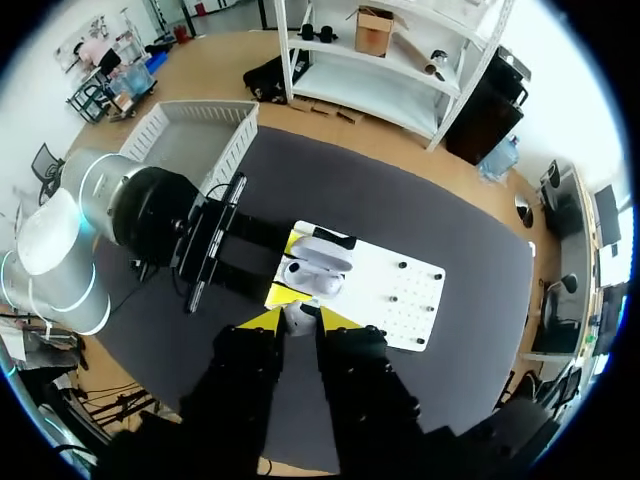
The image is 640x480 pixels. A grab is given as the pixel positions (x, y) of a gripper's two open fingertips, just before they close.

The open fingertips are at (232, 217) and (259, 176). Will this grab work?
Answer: Yes

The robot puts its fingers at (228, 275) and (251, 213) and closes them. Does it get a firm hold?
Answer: No

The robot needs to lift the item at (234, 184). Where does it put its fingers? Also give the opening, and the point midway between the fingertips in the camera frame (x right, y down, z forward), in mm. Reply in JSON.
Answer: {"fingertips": [[231, 223], [257, 170]], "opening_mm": 64, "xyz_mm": [-65, -39, 210]}

